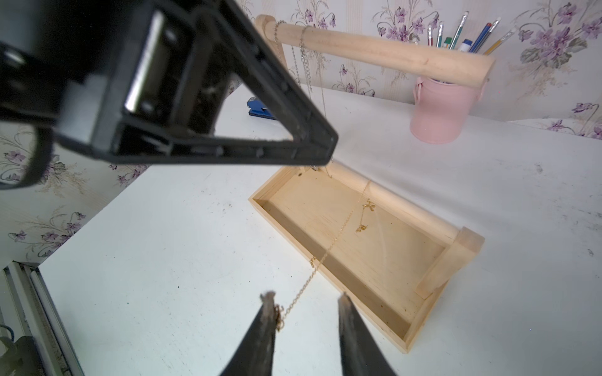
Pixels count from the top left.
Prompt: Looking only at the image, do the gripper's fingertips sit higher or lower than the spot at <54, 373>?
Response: higher

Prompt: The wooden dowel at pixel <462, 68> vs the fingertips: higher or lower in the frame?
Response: higher

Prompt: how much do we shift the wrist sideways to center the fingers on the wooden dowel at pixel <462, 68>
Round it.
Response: 10 centimetres right

